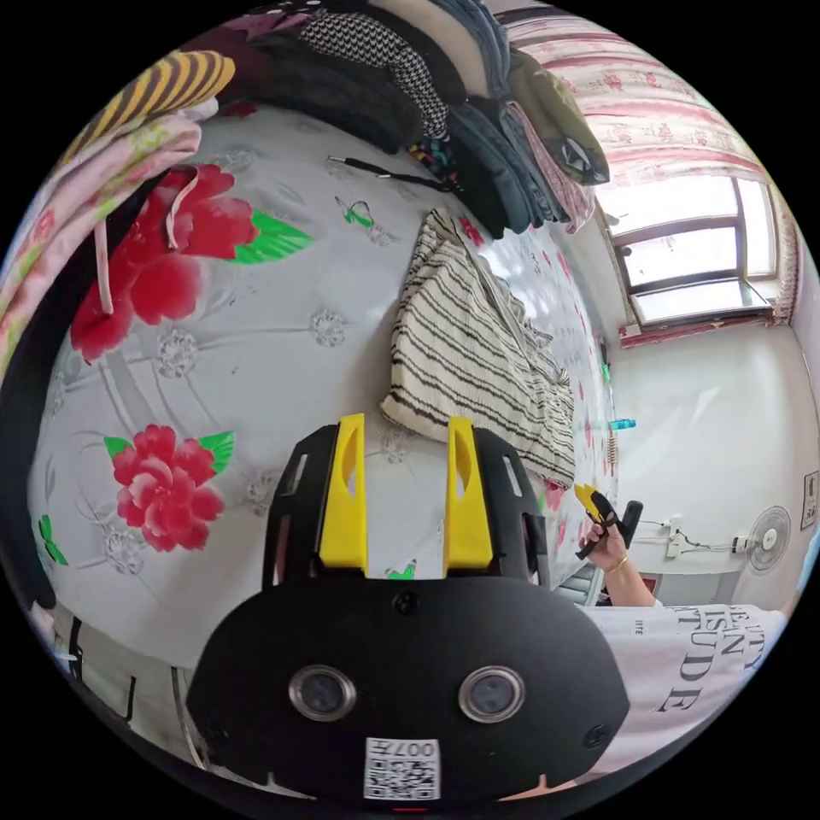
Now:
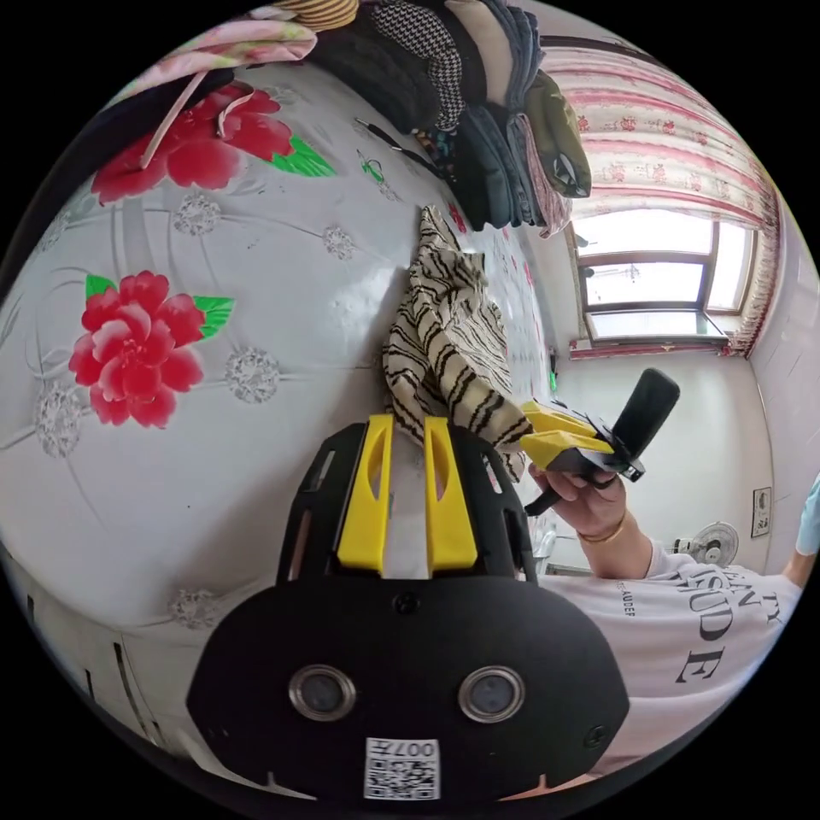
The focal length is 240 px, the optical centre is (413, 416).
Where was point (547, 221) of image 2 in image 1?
[571, 215]
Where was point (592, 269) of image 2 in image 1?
[628, 247]
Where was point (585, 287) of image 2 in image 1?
[625, 267]
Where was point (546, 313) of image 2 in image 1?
[589, 302]
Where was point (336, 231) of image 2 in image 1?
[322, 316]
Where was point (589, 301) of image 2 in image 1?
[632, 282]
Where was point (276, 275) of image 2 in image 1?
[267, 392]
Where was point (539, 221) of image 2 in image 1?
[562, 217]
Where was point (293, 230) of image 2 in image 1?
[274, 333]
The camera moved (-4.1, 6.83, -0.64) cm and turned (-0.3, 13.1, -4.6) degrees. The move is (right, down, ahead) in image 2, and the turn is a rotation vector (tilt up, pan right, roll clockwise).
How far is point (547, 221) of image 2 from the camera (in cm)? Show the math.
Match in image 1: (571, 215)
Lens distortion: too large to triangulate
Depth ≈ 43.7 cm
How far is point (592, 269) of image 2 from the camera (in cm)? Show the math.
Match in image 1: (628, 247)
Lens distortion: too large to triangulate
Depth ≈ 164.2 cm
